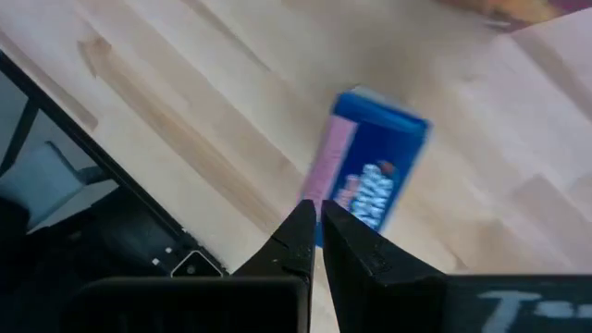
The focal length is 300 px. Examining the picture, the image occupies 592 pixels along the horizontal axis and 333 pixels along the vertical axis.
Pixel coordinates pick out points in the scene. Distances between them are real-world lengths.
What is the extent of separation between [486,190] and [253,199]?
0.198 m

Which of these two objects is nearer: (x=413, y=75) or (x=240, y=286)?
(x=240, y=286)

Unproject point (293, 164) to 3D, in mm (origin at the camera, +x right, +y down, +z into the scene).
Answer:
(0, 1, 267)

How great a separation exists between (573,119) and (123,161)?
0.390 meters

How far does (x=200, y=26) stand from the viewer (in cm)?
25.1

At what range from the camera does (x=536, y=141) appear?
214mm

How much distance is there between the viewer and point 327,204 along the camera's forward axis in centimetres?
9.9

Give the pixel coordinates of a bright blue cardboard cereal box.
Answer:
[371, 180]

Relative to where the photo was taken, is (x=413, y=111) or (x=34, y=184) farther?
(x=34, y=184)

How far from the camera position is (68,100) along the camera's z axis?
1.017ft

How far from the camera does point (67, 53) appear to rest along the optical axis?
0.293m

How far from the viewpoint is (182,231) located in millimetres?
321

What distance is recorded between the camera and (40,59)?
0.304 meters

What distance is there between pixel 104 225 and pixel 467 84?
388 mm

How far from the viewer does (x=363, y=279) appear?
0.060 meters

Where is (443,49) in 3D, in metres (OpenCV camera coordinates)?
(0.106, -0.081, 0.211)

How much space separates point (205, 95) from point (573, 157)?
290 millimetres
